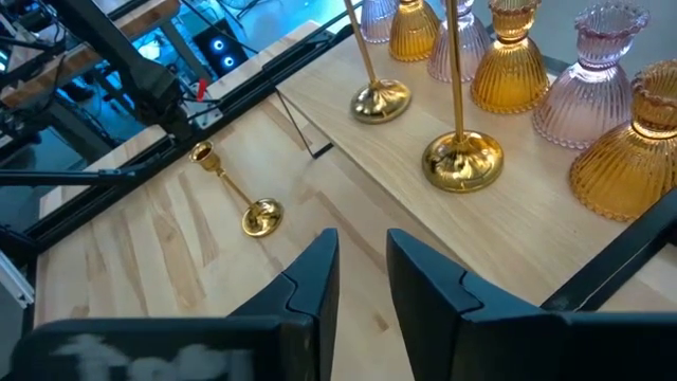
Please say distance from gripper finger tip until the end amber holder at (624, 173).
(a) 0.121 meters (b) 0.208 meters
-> b
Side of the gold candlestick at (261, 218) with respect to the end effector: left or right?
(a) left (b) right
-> a
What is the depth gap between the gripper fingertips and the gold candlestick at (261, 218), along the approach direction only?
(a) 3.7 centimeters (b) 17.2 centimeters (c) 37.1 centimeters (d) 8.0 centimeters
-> c
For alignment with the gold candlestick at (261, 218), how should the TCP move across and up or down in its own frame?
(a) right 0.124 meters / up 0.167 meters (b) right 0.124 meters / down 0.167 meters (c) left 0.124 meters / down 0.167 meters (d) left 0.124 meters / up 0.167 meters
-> c
